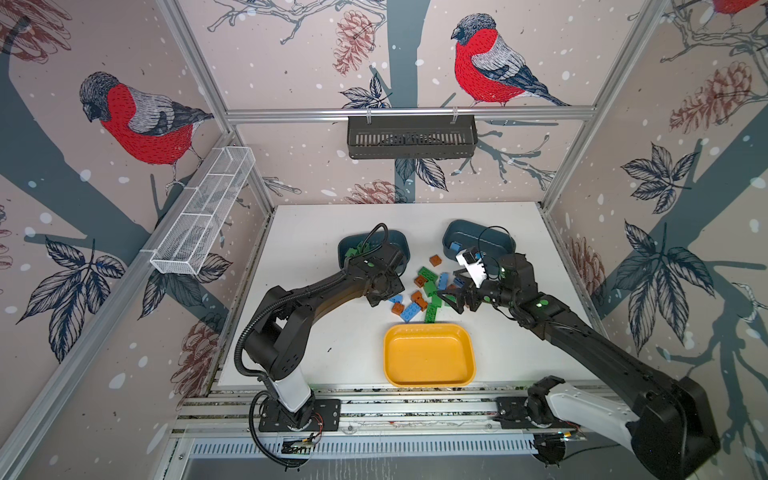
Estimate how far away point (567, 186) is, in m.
1.176
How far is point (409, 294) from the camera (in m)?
0.970
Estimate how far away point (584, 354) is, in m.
0.507
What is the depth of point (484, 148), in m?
1.105
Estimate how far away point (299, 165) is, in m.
1.139
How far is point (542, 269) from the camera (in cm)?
104.7
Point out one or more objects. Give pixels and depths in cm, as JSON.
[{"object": "yellow plastic tray", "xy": [417, 355], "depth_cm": 84.5}, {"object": "black hanging wire basket", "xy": [391, 137], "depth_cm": 110.0}, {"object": "white wire mesh shelf", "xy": [188, 241], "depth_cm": 73.1}]
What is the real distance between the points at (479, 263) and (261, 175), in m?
0.930
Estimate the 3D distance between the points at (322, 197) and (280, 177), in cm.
18.3
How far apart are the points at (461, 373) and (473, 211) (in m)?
0.653
